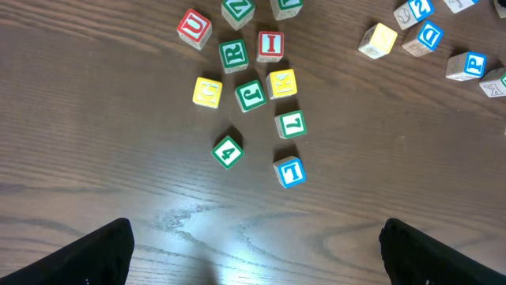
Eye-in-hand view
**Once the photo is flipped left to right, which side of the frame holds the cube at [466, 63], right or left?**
left

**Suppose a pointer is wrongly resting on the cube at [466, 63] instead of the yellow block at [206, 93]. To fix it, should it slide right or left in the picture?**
left

